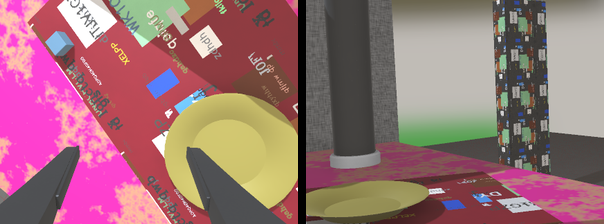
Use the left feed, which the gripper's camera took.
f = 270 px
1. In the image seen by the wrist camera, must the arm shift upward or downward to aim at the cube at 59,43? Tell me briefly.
Up from the camera's view.
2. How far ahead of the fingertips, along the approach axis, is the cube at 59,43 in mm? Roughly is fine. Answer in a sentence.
That'd be 243 mm.
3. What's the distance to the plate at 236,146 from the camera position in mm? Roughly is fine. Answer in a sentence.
I'd say 328 mm.
